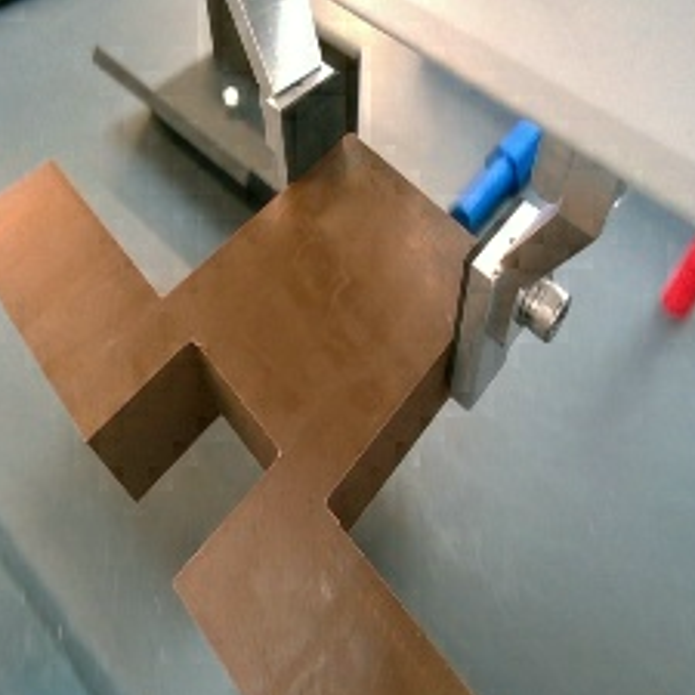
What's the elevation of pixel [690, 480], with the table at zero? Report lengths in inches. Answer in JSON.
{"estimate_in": 0.0}
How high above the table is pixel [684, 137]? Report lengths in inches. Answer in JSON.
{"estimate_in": 5.8}
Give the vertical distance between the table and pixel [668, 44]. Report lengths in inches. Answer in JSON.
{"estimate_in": 6.1}
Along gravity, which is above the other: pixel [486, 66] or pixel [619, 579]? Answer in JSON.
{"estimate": "pixel [486, 66]"}
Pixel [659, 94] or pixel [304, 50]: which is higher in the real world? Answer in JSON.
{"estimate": "pixel [659, 94]"}
